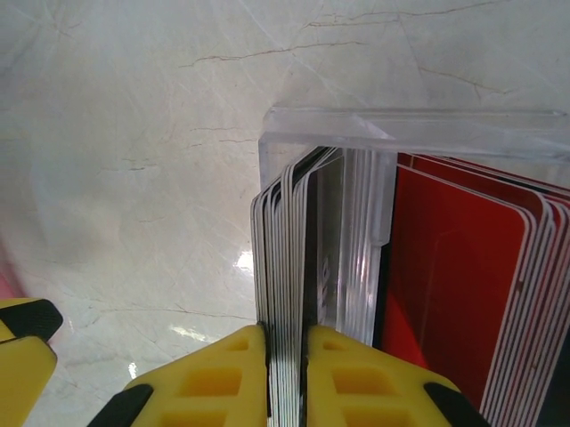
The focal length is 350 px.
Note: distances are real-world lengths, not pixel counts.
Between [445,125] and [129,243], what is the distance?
0.526 feet

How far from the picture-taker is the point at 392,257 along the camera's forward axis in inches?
5.24

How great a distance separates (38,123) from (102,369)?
16.8 centimetres

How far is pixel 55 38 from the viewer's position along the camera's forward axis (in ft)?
0.52

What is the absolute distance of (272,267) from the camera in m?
0.09

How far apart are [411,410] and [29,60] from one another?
21.0 centimetres

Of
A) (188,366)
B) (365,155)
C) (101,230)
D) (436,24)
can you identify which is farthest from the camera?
(101,230)

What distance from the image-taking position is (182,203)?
0.17m

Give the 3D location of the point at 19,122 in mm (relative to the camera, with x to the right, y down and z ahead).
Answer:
(-140, -50, 186)

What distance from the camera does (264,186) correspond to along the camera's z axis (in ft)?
0.48

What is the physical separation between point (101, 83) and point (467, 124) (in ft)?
0.50

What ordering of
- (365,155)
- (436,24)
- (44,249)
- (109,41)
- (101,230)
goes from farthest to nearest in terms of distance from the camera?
(44,249) → (101,230) → (109,41) → (365,155) → (436,24)

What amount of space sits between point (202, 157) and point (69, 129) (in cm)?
7.8

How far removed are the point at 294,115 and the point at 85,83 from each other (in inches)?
4.07

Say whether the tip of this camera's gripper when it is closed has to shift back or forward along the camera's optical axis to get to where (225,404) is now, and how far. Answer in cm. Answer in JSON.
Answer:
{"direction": "back", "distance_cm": 3.5}

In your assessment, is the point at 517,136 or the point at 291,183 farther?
the point at 517,136

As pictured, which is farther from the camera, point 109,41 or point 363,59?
point 109,41

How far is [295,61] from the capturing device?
0.408ft

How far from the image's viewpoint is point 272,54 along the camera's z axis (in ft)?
0.41

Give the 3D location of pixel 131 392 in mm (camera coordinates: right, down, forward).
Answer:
(-26, 31, 61)

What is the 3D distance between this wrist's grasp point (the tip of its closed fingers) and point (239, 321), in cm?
9.1

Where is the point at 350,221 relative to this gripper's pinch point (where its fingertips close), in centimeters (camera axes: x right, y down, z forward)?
(2.6, -3.2, 4.4)

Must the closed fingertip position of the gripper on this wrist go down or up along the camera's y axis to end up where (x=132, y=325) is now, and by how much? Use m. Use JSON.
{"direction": "down", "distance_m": 0.032}

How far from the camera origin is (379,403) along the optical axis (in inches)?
2.25

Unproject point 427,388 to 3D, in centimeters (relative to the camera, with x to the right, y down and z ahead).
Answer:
(2.5, 3.0, 6.0)

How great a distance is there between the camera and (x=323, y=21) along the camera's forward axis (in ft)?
0.38

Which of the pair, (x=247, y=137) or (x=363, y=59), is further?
(x=247, y=137)
